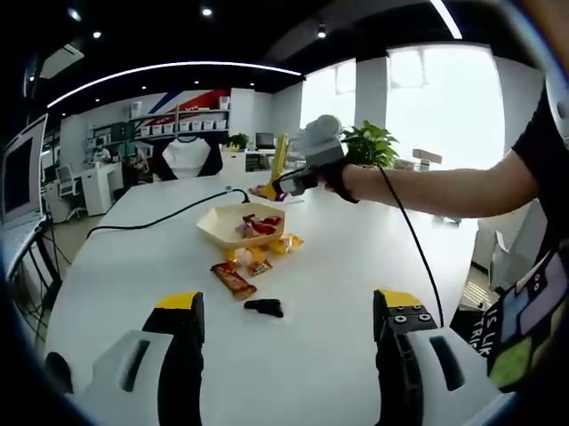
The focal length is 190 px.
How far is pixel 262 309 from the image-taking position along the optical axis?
0.219 meters

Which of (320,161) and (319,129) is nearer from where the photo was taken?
(319,129)

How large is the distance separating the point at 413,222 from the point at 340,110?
302.2cm

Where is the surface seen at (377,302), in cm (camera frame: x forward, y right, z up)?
(9.1, 5.1, -5.3)

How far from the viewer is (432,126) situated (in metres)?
1.625

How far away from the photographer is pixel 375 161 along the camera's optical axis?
836 mm

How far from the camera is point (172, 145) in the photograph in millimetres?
939

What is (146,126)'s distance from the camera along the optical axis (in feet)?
10.735

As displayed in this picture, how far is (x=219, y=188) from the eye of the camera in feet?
2.504

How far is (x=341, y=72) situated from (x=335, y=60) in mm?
275

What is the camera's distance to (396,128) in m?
2.091

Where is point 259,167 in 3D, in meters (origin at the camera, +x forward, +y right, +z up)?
(3.511, -0.599, 0.845)

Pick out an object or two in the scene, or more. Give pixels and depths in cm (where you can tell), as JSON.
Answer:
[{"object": "container", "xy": [213, 228]}, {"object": "potted plant", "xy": [369, 142], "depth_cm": 79.8}, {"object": "black cable", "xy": [162, 219]}]

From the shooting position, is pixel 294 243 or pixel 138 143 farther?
pixel 138 143

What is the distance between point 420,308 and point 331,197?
0.681 m

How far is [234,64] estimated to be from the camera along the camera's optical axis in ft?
8.835

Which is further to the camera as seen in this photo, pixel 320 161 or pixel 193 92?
pixel 193 92

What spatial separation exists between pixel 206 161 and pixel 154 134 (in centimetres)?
397.1
